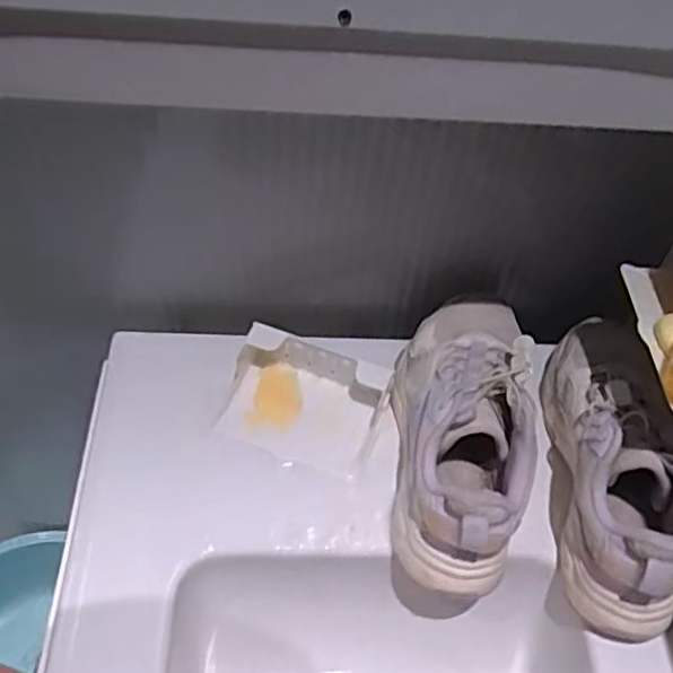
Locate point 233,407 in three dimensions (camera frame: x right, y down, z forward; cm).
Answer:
(-8.3, 5.7, 57.9)

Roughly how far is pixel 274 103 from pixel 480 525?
0.275m

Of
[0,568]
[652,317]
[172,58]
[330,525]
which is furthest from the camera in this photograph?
[0,568]

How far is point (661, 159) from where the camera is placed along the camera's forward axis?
20.84 inches

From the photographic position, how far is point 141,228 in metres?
0.577

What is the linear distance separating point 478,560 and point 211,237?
32.7 centimetres

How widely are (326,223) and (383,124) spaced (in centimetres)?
12.2

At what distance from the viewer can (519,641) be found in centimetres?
57.5

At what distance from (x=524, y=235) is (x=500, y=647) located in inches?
13.14

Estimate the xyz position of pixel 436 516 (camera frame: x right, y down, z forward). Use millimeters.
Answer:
(65, 116, 464)

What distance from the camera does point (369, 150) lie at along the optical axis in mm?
507

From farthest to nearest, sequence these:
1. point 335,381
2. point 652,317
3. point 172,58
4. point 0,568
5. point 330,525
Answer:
point 0,568
point 335,381
point 330,525
point 652,317
point 172,58

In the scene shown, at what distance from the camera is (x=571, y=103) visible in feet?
1.182

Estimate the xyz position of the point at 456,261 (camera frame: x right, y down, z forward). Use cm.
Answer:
(10.3, -6.4, 61.5)

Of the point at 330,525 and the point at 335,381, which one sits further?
the point at 335,381

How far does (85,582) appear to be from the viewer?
492 mm

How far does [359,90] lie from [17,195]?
0.950 ft

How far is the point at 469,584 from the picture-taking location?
478mm

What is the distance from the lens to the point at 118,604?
0.488 meters

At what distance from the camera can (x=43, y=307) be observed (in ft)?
2.187

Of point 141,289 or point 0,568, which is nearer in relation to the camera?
point 141,289

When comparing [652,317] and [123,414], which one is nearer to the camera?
[652,317]

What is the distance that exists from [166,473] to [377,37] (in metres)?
0.356
